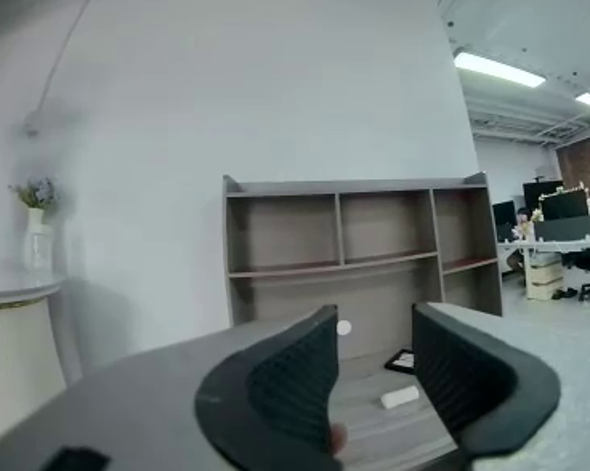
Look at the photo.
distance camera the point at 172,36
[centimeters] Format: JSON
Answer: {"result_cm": 82.3}
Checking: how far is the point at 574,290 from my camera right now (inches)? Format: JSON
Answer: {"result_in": 69.3}
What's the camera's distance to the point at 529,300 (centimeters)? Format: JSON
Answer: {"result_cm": 216.1}
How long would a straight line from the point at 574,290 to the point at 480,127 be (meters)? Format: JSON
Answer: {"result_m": 3.029}
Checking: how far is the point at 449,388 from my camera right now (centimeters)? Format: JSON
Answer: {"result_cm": 7.0}
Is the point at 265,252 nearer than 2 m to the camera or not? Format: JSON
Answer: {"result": true}
